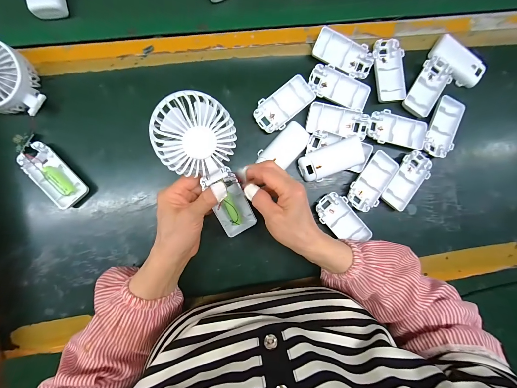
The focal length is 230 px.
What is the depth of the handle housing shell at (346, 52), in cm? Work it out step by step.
Edges: (315, 40), (371, 66)
Physical size: about 9.3 cm
Apparent size = sqrt((371 - 315)^2 + (66 - 40)^2) = 62 px
Distance = focal length * physical size / apparent size = 230 * 9.3 / 62 = 34.5 cm
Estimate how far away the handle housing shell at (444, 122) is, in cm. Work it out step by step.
Edges: (452, 98), (435, 157)
Physical size: about 9.9 cm
Apparent size = sqrt((452 - 435)^2 + (157 - 98)^2) = 61 px
Distance = focal length * physical size / apparent size = 230 * 9.9 / 61 = 37.3 cm
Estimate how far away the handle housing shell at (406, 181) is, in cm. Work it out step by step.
Edges: (425, 156), (387, 203)
Physical size: about 9.5 cm
Apparent size = sqrt((425 - 387)^2 + (203 - 156)^2) = 60 px
Distance = focal length * physical size / apparent size = 230 * 9.5 / 60 = 36.4 cm
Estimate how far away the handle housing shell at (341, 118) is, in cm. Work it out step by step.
Edges: (307, 115), (367, 128)
Physical size: about 9.5 cm
Apparent size = sqrt((367 - 307)^2 + (128 - 115)^2) = 61 px
Distance = focal length * physical size / apparent size = 230 * 9.5 / 61 = 35.8 cm
